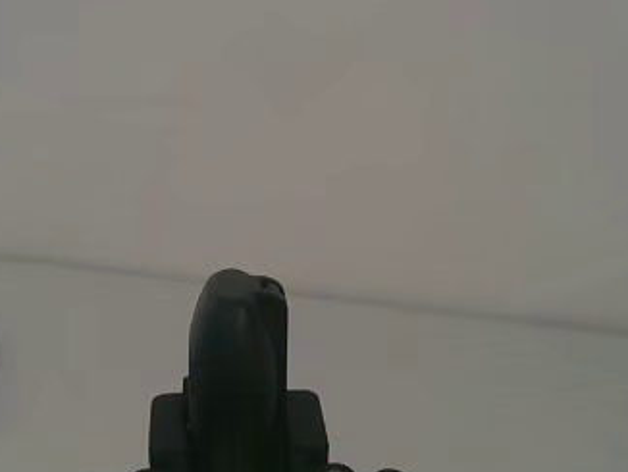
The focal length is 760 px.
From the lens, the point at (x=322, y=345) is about 47.7 centimeters away.
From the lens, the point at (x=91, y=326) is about 47.1 centimeters away.
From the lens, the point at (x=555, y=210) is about 53.6 centimeters away.
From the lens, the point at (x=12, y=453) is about 35.0 centimeters away.
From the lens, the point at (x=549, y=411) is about 43.8 centimeters away.
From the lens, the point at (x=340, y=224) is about 56.2 centimeters away.
